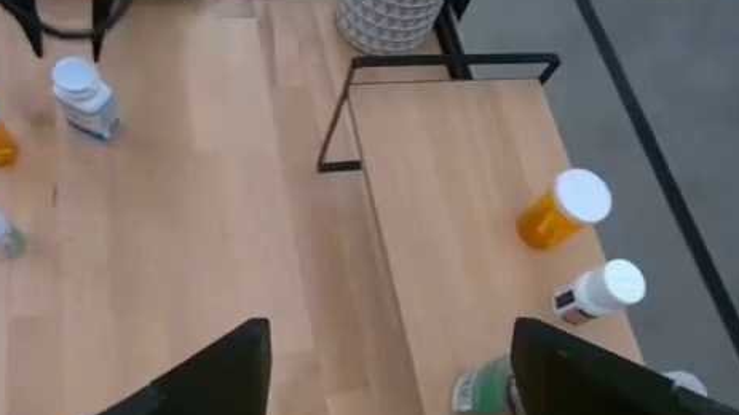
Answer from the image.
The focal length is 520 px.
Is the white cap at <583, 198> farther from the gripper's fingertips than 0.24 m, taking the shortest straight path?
Yes
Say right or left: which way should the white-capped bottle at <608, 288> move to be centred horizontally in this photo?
Left
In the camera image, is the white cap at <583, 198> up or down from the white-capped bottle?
Up
